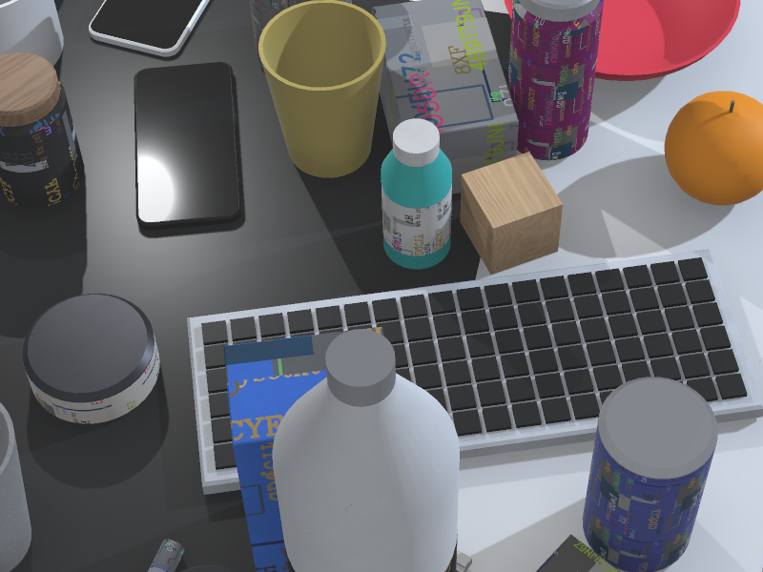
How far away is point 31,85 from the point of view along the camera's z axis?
42.75 inches

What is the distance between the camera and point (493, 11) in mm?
1261

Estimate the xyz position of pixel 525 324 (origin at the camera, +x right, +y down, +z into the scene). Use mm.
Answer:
(95, 25, 1063)

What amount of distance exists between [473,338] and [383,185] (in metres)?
0.117

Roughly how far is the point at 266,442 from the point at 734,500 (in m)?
0.327

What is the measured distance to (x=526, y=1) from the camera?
105.5 cm

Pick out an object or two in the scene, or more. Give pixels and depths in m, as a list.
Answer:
- phone (186, 147): 1.174 m

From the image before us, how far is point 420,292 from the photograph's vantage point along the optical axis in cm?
108.4

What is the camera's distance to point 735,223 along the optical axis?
44.53 inches

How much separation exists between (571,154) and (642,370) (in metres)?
0.203

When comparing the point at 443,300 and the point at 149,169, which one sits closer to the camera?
the point at 443,300

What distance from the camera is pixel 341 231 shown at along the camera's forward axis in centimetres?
113.4

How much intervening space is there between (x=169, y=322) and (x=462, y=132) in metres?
0.237

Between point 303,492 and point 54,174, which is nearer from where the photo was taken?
point 303,492

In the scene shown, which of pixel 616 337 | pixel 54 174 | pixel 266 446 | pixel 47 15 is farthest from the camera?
pixel 47 15

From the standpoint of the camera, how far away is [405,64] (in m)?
1.136

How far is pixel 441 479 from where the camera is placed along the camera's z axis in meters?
0.739

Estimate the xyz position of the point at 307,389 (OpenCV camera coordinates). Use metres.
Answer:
(-0.039, 0.055, 0.855)
